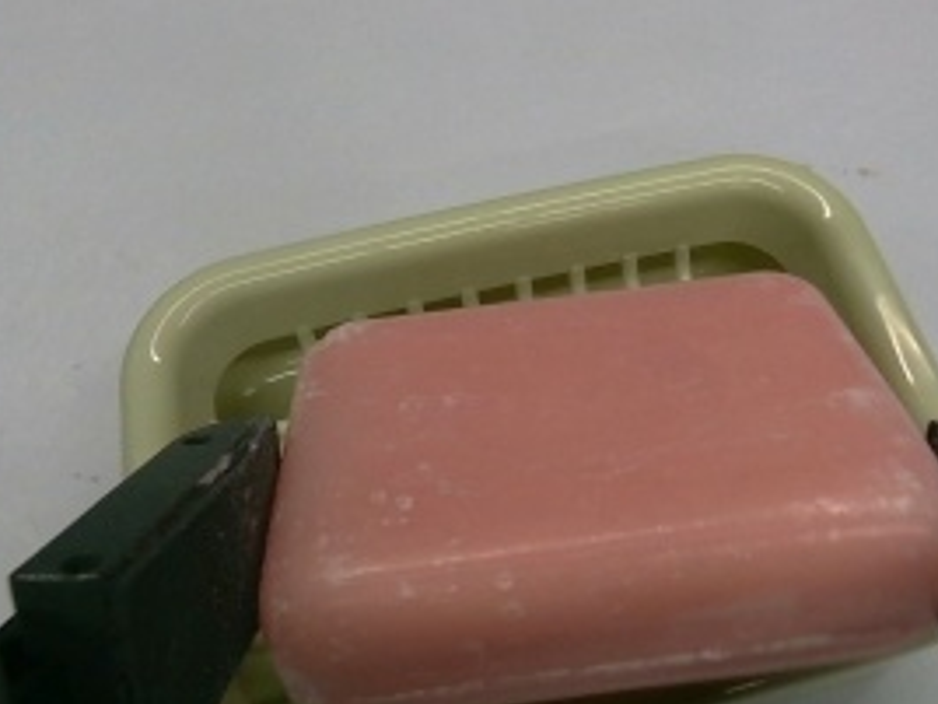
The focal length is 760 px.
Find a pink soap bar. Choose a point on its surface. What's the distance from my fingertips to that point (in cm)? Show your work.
Where the fingertips would meet: pixel (586, 464), depth ≈ 11.4 cm
Pink soap bar: pixel (617, 499), depth ≈ 7.7 cm
Ahead = object depth − fingertip depth = 7.7 − 11.4 = -3.7 cm
Right of the fingertips ≈ 0.0 cm
Down from the fingertips ≈ 0.1 cm
Total distance = √(ahead² + right² + down²) = √((-3.7)² + 0.0² + 0.1²) = 3.7 cm
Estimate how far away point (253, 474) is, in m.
0.084
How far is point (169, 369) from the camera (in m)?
0.118
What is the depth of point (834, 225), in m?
0.124
